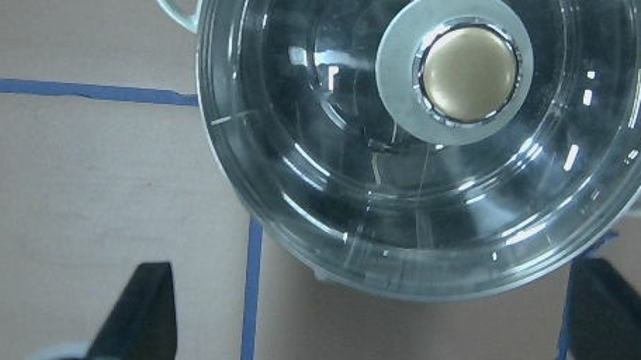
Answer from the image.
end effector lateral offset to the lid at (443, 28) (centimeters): right by 3.5
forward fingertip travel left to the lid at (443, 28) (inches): 4.7
